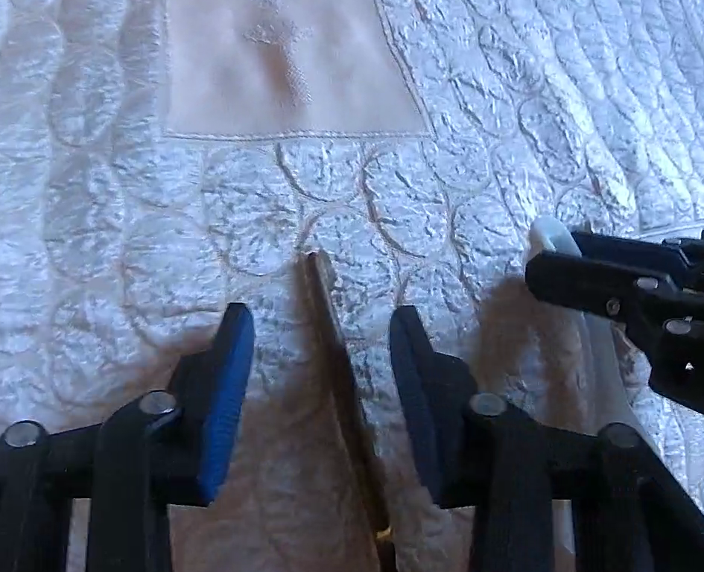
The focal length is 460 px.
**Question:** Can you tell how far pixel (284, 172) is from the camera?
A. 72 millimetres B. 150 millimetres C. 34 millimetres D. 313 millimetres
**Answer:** B

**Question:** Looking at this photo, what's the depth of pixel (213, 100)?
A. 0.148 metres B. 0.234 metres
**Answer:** A

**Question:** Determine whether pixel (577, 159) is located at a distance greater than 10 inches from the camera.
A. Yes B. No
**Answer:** B

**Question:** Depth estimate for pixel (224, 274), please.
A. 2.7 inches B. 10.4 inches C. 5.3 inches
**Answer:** C

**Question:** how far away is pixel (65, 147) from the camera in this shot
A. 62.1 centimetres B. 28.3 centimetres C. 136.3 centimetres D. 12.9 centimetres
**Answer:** D

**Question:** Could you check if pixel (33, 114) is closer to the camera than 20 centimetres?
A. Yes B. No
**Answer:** A

